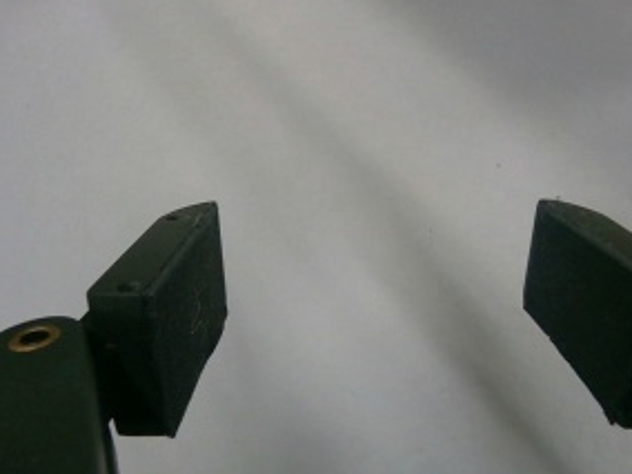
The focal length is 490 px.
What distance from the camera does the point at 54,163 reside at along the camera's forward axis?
216 mm

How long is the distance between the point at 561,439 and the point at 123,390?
0.379 ft

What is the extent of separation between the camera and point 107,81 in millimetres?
225

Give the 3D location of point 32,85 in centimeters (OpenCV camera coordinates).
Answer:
(-13.5, -7.2, 23.8)

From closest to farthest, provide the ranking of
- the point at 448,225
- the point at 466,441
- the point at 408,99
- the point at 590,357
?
the point at 590,357 → the point at 466,441 → the point at 448,225 → the point at 408,99

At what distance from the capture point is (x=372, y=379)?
0.485ft

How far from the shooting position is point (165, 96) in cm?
21.2

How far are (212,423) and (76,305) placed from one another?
0.239 feet

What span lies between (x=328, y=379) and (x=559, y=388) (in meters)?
0.07

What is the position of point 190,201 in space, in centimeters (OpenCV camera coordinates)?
(-4.8, -1.4, 18.9)

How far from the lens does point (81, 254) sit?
0.637 feet

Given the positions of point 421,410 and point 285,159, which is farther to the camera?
point 285,159

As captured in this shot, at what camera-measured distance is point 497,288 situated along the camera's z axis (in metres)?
0.15

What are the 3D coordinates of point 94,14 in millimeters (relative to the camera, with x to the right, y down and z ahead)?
(-109, -110, 244)

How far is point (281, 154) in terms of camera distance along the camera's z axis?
186 mm

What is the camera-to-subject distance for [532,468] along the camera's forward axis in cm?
12.8

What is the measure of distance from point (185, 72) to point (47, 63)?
78mm

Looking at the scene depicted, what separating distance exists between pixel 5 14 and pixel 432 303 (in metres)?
0.27

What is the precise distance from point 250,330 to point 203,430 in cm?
3.5

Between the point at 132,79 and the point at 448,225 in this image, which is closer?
the point at 448,225

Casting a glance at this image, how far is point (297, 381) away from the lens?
0.504 feet

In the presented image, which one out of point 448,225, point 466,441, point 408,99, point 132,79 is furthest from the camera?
point 132,79

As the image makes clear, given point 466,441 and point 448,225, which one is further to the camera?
point 448,225
